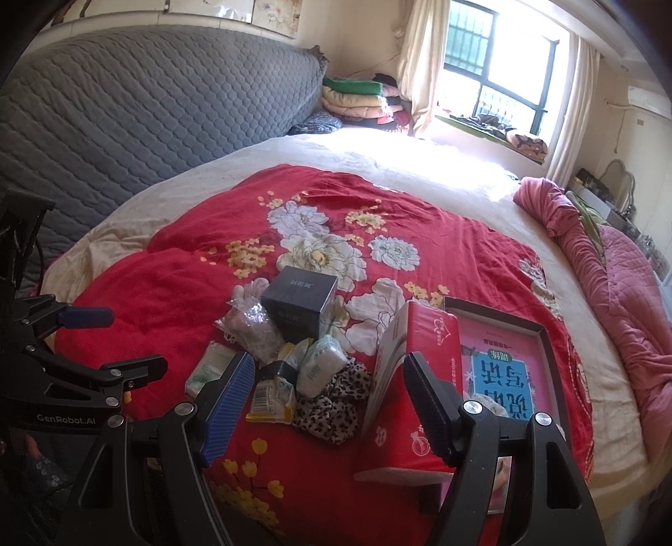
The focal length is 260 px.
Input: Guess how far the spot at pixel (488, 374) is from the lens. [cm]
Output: 30.4 cm from the camera.
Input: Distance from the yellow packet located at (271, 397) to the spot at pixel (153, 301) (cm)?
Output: Around 24.1 cm.
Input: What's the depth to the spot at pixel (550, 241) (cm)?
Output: 72.7 cm.
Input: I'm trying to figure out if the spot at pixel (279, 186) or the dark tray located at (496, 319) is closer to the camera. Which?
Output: Pretty sure it's the dark tray located at (496, 319).
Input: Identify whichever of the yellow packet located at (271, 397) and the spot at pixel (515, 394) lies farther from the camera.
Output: Farther: the spot at pixel (515, 394)
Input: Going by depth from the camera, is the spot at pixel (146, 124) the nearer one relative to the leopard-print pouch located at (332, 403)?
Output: no
